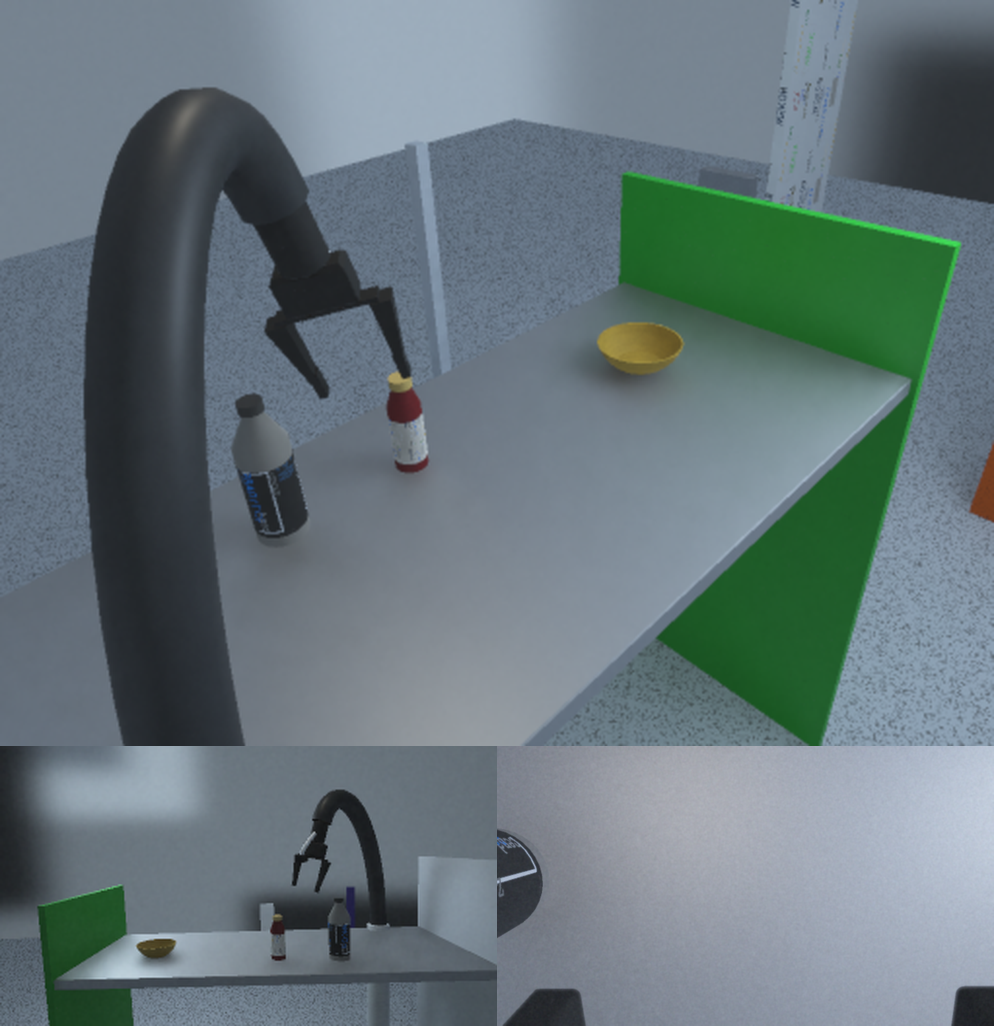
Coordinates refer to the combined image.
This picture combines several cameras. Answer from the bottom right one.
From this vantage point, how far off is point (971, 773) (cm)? That's 33 centimetres.
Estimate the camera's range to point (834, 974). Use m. Its depth is about 0.33 metres.
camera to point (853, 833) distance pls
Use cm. I'd say 32 centimetres.
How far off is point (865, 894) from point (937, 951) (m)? That's roughly 0.08 metres.
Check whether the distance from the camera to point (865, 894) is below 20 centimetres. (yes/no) No
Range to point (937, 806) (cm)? 33 centimetres from the camera.
